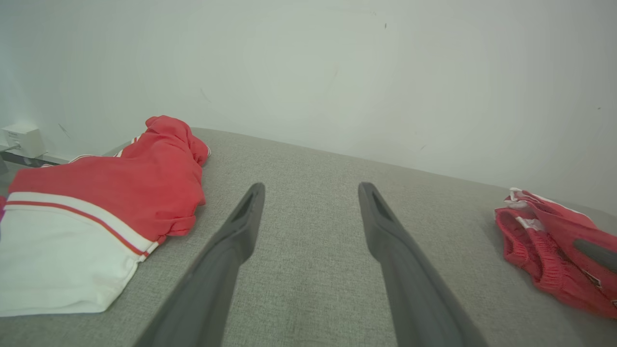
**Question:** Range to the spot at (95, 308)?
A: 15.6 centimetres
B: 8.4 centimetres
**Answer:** A: 15.6 centimetres

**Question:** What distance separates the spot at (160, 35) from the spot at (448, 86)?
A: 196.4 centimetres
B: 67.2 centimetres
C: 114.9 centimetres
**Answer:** B: 67.2 centimetres

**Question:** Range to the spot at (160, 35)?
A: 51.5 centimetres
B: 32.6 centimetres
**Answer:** A: 51.5 centimetres

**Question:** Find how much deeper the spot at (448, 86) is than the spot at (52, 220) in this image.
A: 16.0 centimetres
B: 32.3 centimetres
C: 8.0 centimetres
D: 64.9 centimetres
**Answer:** B: 32.3 centimetres

